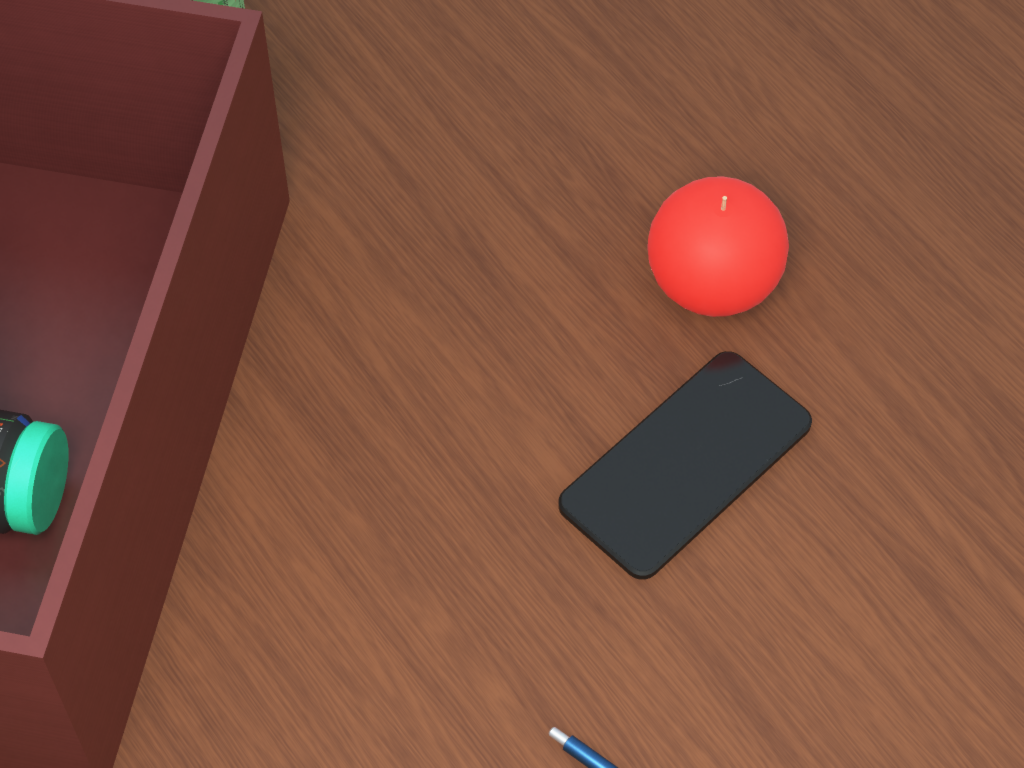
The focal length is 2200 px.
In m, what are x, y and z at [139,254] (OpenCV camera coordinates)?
(-0.218, -0.076, 1.287)

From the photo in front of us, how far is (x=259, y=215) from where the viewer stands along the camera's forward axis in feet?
4.07

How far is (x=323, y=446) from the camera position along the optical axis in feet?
4.01

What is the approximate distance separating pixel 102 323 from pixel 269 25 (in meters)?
0.24

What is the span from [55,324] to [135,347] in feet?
0.73

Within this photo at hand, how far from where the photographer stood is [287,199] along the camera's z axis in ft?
4.28

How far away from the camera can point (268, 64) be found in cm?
120.0

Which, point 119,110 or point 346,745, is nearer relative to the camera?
point 346,745

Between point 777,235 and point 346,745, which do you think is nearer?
point 346,745

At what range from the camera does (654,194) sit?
1.31 meters

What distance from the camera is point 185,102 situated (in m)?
1.23

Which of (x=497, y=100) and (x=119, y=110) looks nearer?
(x=119, y=110)

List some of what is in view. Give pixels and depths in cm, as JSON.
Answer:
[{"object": "phone", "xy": [684, 464], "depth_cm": 120.8}, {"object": "jar", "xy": [30, 472], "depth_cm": 114.3}]

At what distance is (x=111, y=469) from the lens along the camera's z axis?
102.9 centimetres

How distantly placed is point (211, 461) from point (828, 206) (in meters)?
0.40

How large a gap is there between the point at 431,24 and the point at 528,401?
0.925 ft

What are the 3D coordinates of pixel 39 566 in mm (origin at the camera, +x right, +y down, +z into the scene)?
(-254, 98, 1182)

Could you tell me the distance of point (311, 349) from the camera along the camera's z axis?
4.123 feet
